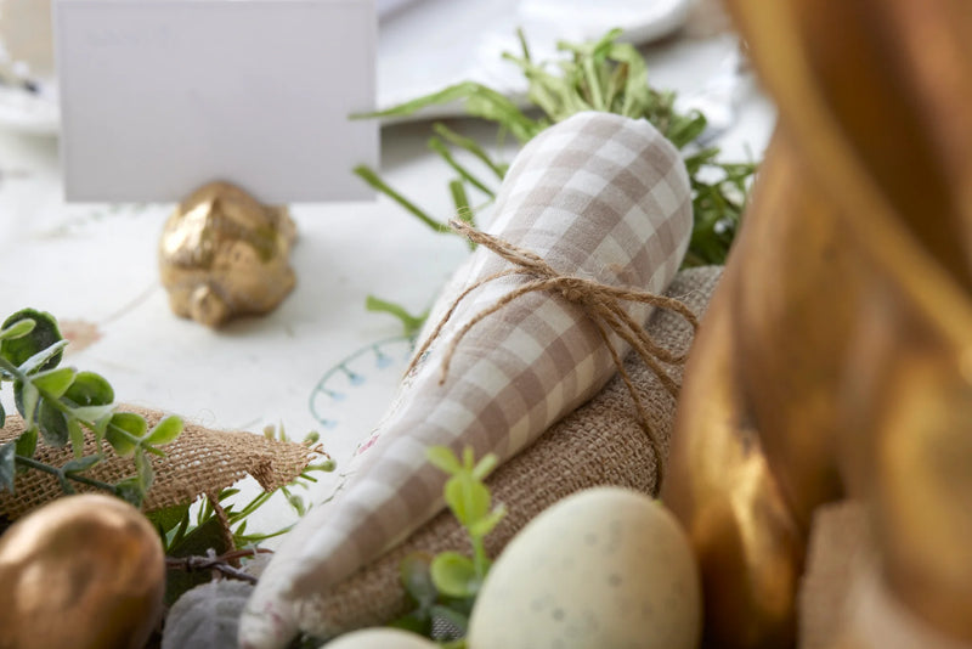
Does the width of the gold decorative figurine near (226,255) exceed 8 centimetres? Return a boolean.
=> false
